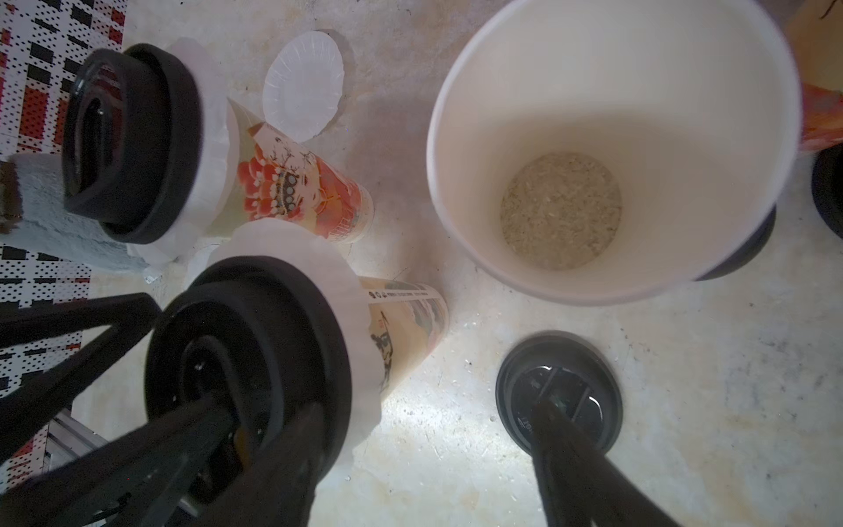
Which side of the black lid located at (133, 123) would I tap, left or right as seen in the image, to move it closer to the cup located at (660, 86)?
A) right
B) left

B) left

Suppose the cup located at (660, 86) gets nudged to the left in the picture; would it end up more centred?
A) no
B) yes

B) yes

